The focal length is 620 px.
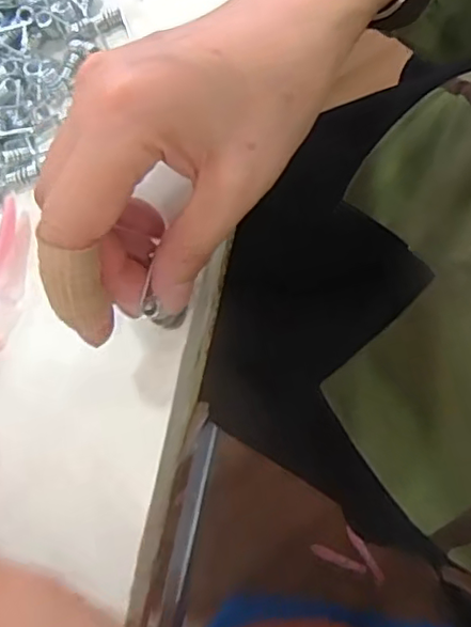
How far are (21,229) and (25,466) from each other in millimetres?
93

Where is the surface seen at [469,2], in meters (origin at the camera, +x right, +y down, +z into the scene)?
(0.108, -0.143, 0.259)

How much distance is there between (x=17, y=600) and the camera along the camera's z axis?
7.88 inches

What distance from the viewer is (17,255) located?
26.9cm

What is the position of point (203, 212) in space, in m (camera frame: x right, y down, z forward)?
(-0.010, -0.035, 0.207)

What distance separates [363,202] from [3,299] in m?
0.273

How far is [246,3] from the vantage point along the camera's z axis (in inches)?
7.69

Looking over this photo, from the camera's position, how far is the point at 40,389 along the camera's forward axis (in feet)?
0.854

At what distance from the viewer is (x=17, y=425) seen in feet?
0.852

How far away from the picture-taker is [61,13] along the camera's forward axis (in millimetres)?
273

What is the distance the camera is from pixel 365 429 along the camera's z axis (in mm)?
428

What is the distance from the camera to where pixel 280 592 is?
0.938 meters

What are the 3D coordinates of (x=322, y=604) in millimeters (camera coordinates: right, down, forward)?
(119, 368, 921)

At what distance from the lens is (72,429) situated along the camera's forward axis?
257 mm
